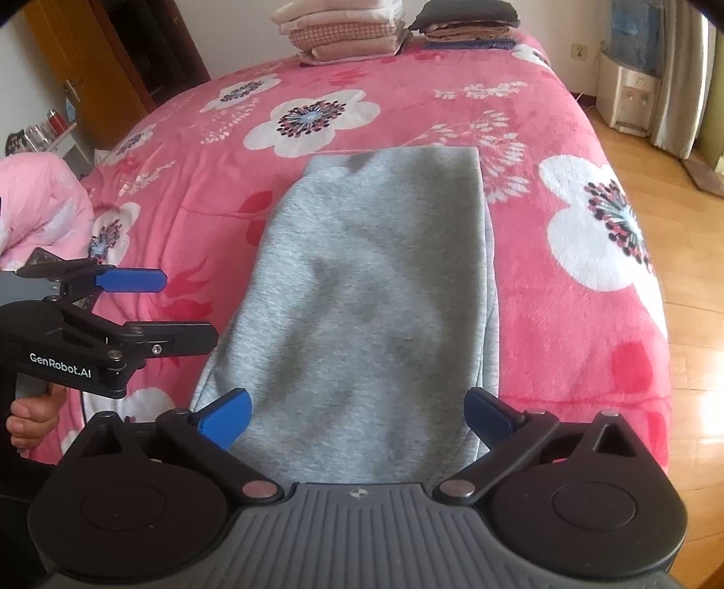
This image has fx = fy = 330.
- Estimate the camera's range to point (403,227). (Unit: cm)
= 30.1
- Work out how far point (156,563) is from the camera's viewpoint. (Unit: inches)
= 1.3
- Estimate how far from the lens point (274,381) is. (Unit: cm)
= 25.0
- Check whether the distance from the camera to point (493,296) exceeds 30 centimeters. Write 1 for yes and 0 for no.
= 0
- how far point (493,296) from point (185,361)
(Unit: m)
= 0.285
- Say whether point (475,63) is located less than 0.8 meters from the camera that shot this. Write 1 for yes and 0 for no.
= 1
